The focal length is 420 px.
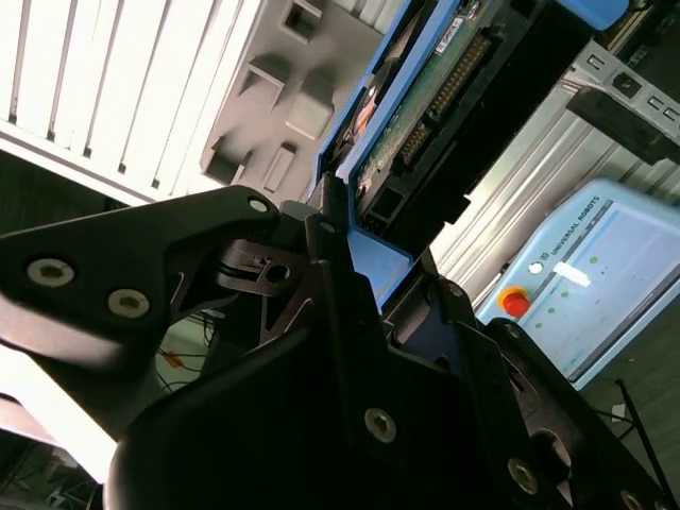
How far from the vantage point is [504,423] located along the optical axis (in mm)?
80

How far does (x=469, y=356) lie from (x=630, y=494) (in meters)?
0.04

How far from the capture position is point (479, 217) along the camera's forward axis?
0.51 m

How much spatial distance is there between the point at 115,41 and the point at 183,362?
4.603 ft

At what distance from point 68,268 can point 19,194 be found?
5.535 feet

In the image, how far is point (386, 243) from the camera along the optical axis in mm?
132

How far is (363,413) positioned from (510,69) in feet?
0.31

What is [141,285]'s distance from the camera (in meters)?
0.07

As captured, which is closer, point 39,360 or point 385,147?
point 39,360

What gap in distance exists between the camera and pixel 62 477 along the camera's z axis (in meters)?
2.01

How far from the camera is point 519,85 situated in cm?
11.1

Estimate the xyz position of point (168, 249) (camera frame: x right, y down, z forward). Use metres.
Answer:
(-0.033, -0.001, 0.082)

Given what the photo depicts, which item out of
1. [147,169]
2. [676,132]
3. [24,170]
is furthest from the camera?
[24,170]

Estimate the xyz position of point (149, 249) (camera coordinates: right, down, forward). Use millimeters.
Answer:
(-36, -1, 79)

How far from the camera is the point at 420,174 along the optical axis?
12.6cm

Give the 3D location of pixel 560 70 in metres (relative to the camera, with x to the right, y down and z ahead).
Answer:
(0.057, -0.047, 0.108)

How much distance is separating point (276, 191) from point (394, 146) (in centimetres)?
36.4

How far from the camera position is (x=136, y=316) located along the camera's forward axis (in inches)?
2.63

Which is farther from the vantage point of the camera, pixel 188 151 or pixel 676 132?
pixel 188 151

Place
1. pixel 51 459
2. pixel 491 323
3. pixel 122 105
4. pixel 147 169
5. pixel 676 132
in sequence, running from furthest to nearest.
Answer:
1. pixel 51 459
2. pixel 147 169
3. pixel 122 105
4. pixel 676 132
5. pixel 491 323

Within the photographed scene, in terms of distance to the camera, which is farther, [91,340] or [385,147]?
[385,147]

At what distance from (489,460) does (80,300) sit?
7.1 centimetres

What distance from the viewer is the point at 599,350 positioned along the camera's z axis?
0.59 m
